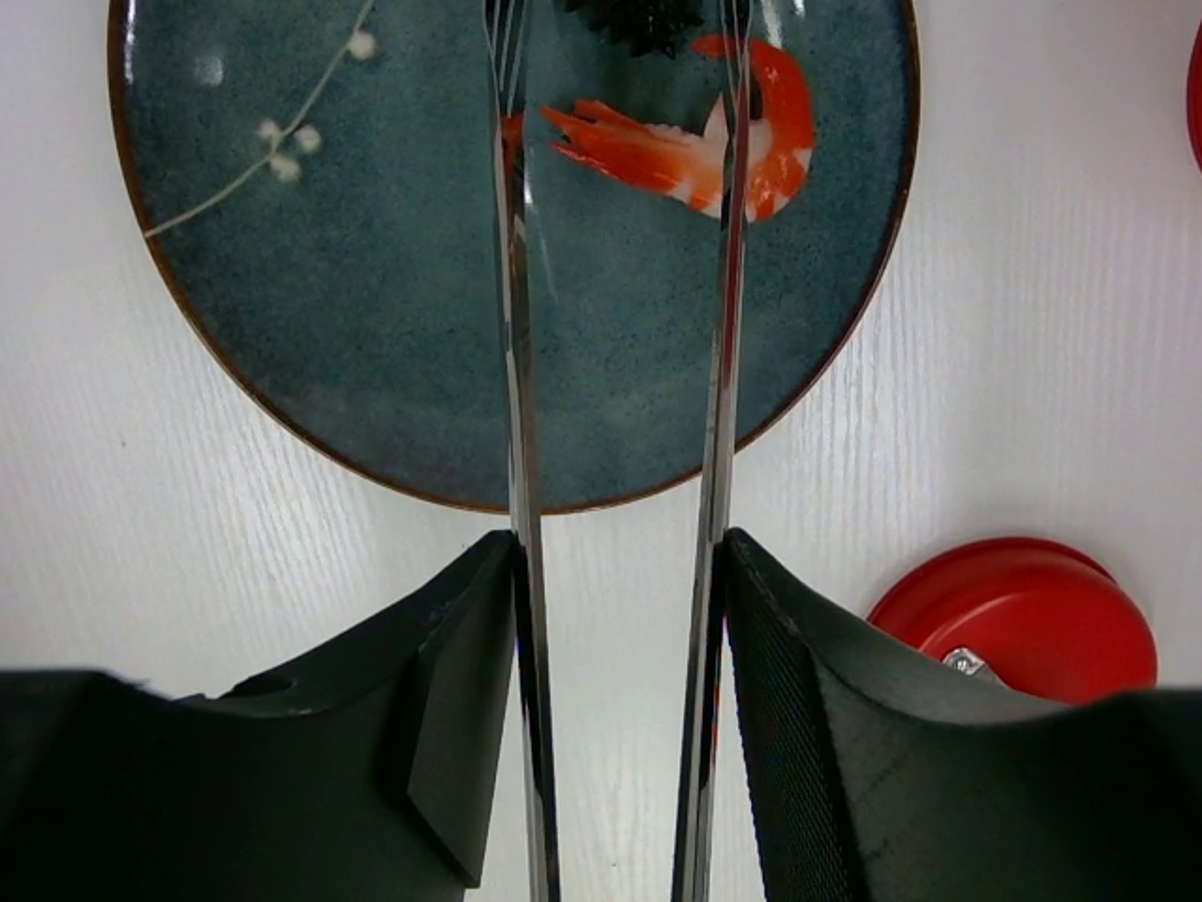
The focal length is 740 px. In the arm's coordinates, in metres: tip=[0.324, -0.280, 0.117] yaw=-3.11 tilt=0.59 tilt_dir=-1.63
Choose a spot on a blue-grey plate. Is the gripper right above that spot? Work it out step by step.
Blue-grey plate: at (335, 277)
Spot straight below the gripper: (602, 441)
Gap right in the picture ≈ -0.078 m
Gap up in the picture ≈ 0.051 m
Picture right, in the arm's axes = (cos(yaw), sin(yaw)) = (cos(-3.11), sin(-3.11)) = (-1.000, -0.032)
Picture up, in the arm's axes = (-sin(yaw), cos(yaw)) = (0.032, -1.000)
Move = gap right × picture right + gap up × picture up = -0.078 × (-1.000, -0.032) + 0.051 × (0.032, -1.000) = (0.080, -0.049) m
Goal = tip + move = (0.324, -0.280) + (0.080, -0.049) = (0.404, -0.329) m
Distance to move = √(0.080² + (-0.049)²) = 0.094 m
Lined up (within 0.02 m)? 0.094 ≥ 0.02, so no
